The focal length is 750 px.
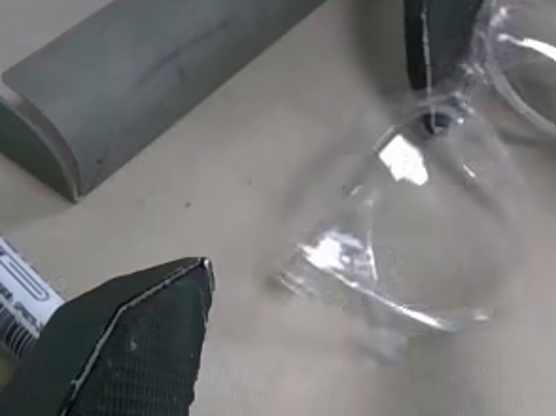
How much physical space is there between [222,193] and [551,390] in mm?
75

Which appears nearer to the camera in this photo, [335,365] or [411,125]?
[335,365]

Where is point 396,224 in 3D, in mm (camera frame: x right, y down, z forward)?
(25, 3, 153)

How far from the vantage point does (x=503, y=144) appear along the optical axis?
0.17m

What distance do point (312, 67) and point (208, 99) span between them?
26 mm

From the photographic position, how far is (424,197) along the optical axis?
157mm

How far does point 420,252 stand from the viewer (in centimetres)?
14.8

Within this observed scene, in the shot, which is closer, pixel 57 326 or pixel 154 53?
pixel 57 326

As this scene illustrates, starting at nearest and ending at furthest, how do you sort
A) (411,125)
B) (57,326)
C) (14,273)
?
(57,326) < (14,273) < (411,125)

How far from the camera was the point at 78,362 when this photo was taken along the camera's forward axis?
0.230 ft

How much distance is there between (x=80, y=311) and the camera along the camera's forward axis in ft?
0.26

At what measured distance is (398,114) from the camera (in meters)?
0.17

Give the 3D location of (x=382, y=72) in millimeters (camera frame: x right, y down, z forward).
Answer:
(26, -33, 179)

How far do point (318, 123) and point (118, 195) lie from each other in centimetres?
4.6

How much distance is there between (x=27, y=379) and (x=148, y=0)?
100mm

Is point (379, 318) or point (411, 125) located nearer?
point (379, 318)

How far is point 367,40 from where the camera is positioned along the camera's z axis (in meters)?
0.19

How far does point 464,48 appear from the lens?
0.606 feet

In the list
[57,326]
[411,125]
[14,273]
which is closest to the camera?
[57,326]

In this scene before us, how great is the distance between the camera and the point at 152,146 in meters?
0.16

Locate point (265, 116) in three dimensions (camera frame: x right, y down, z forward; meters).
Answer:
(-0.002, -0.020, 0.170)
